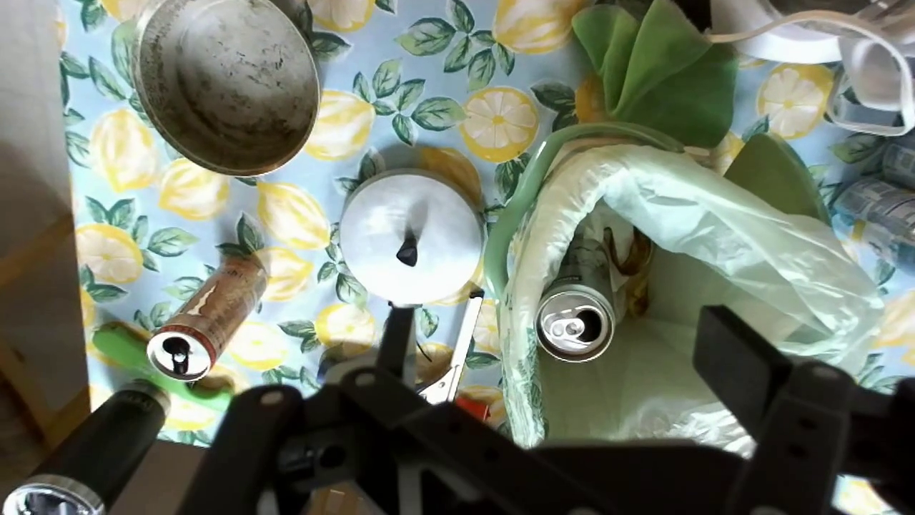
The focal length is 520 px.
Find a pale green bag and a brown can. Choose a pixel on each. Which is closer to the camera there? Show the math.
Pale green bag: at (721, 207), depth ≈ 31.7 cm
Brown can: at (214, 310), depth ≈ 49.9 cm
Depths: 31.7 < 49.9
Closer: pale green bag
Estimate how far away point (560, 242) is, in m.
0.352
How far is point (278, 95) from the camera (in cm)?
51.1
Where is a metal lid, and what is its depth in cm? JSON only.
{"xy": [411, 242], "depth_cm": 53.3}
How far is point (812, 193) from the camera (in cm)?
36.7
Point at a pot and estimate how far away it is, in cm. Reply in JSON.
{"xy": [229, 92], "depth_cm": 51.1}
